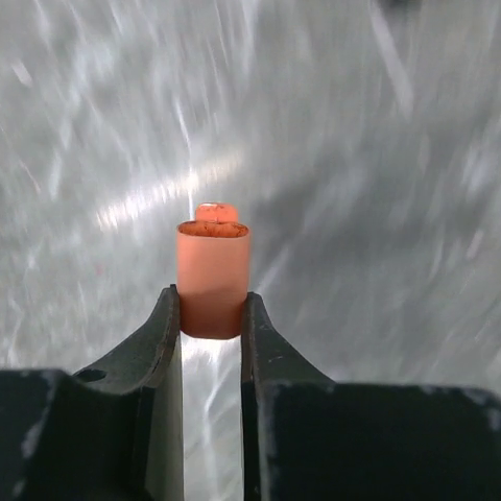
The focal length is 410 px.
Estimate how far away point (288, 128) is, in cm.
21.1
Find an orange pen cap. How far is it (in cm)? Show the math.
Pixel: (212, 266)
Edge pixels: (178, 270), (249, 271)
Span in the image = √((249 − 178)² + (271 − 270)²) = 71 px
True span ≈ 2.3 cm
Distance from the camera = focal length × true span / span in the image = 410 × 2.3 / 71 = 13.3 cm
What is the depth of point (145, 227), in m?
0.226
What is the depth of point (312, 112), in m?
0.208
